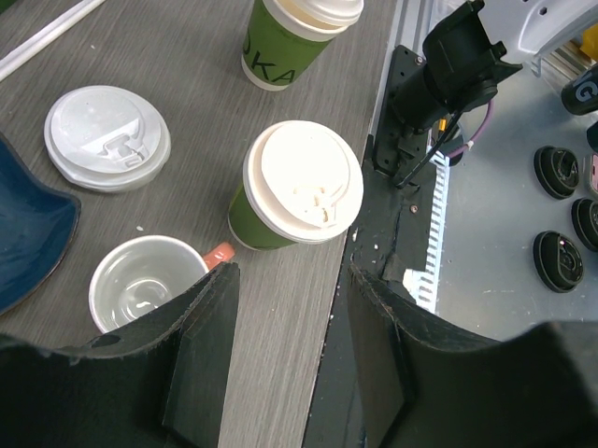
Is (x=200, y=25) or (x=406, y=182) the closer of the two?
(x=200, y=25)

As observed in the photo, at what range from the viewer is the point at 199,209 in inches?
12.99

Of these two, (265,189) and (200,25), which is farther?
(200,25)

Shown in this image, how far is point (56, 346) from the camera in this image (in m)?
0.260

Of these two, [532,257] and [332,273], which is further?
[532,257]

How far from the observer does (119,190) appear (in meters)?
0.297

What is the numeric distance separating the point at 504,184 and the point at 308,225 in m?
0.412

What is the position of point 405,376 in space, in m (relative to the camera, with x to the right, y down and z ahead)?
(0.021, 0.029, 0.071)

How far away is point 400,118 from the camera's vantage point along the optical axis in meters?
0.449

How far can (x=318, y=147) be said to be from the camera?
0.257 metres

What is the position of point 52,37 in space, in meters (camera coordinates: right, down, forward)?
(-0.213, -0.162, 0.313)

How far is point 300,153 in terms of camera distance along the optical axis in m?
0.249

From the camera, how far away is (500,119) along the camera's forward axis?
565 millimetres

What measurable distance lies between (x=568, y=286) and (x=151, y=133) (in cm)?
55.0

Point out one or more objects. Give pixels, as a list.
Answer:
- pink handle [220,255]

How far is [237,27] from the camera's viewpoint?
1.316 feet

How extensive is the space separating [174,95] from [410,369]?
348 millimetres

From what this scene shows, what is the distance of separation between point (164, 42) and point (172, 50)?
0.42 inches
